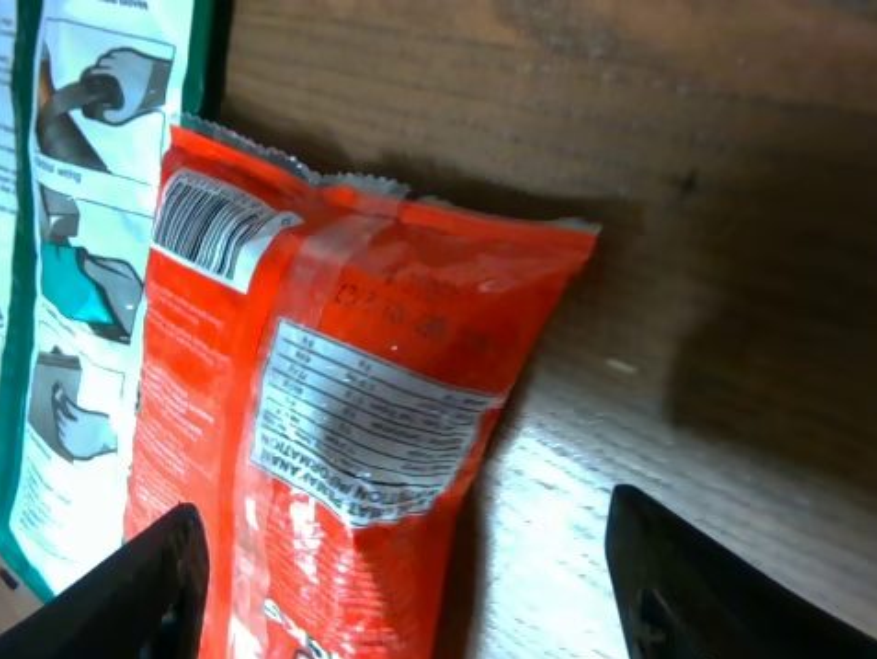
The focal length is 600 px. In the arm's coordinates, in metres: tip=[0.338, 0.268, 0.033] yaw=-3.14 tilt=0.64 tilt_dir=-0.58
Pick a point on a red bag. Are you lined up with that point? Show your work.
Red bag: at (344, 424)
Spot straight below the gripper: (465, 494)
Gap right in the picture: about -0.016 m
Gap up in the picture: about 0.015 m
Picture right, in the arm's axes = (cos(yaw), sin(yaw)) = (cos(-3.14), sin(-3.14)) = (-1.000, -0.002)
Picture up, in the arm's axes = (-sin(yaw), cos(yaw)) = (0.002, -1.000)
Move = gap right * picture right + gap up * picture up = -0.016 * (-1.000, -0.002) + 0.015 * (0.002, -1.000) = (0.016, -0.015) m
Goal = tip + move = (0.338, 0.268) + (0.016, -0.015) = (0.354, 0.253) m
Length of the move = sqrt(0.016^2 + (-0.015)^2) = 0.022 m
Lined up (within 0.02 m)? 0.022 >= 0.02, so no
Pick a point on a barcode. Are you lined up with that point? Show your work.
Barcode: at (205, 225)
Spot straight below the gripper: (465, 494)
Gap right in the picture: about -0.058 m
Gap up in the picture: about 0.054 m
Picture right, in the arm's axes = (cos(yaw), sin(yaw)) = (cos(-3.14), sin(-3.14)) = (-1.000, -0.002)
Picture up, in the arm's axes = (-sin(yaw), cos(yaw)) = (0.002, -1.000)
Move = gap right * picture right + gap up * picture up = -0.058 * (-1.000, -0.002) + 0.054 * (0.002, -1.000) = (0.058, -0.054) m
Goal = tip + move = (0.338, 0.268) + (0.058, -0.054) = (0.396, 0.214) m
Length of the move = sqrt(0.058^2 + (-0.054)^2) = 0.079 m
Lined up (within 0.02 m)? 0.079 >= 0.02, so no
